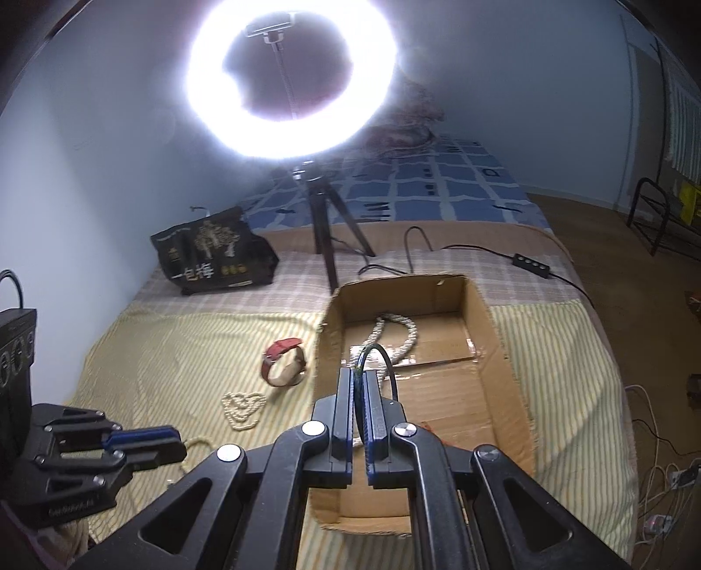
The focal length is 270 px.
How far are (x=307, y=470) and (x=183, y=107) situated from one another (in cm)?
99.9

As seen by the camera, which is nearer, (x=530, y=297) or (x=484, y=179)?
(x=530, y=297)

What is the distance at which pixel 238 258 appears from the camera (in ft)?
1.393

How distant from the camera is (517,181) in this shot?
130.8 centimetres

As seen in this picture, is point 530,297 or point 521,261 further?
point 521,261

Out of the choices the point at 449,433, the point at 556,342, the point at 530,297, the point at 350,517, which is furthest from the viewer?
the point at 530,297

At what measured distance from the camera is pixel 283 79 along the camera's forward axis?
0.243 meters

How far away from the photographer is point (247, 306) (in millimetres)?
427

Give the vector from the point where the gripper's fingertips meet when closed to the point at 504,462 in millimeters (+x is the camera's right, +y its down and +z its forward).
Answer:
(42, 8, -71)

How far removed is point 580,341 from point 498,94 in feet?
4.816

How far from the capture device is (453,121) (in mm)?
1162

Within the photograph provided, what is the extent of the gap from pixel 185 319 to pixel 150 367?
111mm

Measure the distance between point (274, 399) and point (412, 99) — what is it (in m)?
1.033

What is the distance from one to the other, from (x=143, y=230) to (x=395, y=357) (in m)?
0.712

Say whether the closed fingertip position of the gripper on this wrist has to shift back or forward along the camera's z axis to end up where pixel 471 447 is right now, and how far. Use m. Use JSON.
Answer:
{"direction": "forward", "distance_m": 0.083}

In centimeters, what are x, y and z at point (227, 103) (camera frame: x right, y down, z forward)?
(-16.9, -27.0, 25.7)

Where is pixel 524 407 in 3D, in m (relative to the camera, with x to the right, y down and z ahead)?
(0.141, 0.085, 0.177)

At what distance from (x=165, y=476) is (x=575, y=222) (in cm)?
179.9

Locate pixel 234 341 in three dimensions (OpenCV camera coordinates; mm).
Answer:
(-176, 54, 371)

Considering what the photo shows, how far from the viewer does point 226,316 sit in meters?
0.407

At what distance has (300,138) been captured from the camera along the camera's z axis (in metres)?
0.295

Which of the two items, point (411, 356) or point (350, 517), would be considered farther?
point (411, 356)

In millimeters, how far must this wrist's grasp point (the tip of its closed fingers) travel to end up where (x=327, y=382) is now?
138

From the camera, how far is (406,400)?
26.5cm

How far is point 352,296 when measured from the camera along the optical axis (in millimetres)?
328

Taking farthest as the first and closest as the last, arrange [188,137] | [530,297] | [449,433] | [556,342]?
[188,137] → [530,297] → [556,342] → [449,433]

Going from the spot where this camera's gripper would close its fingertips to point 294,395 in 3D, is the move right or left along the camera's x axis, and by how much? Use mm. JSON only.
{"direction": "left", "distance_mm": 69}
